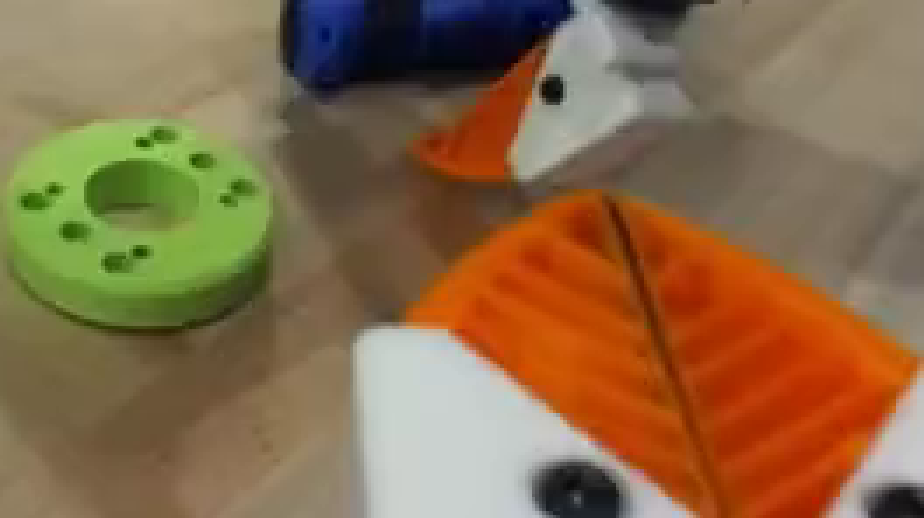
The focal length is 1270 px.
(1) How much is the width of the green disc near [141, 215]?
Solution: It measures about 8.4 cm.
